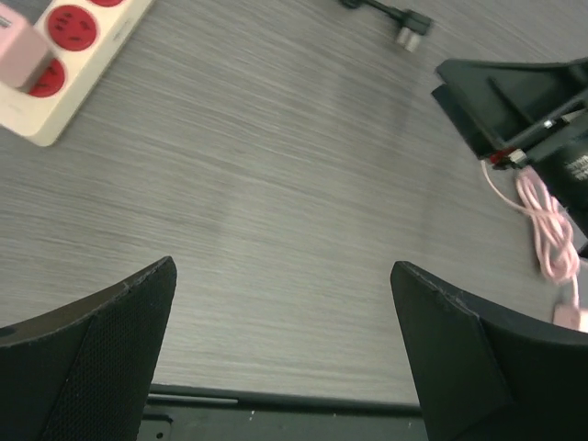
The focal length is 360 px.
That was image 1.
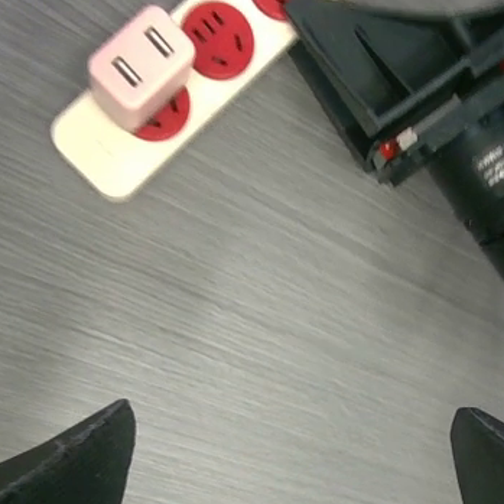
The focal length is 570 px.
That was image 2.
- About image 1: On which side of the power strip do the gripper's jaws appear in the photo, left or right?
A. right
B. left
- A
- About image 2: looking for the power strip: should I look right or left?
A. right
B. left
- B
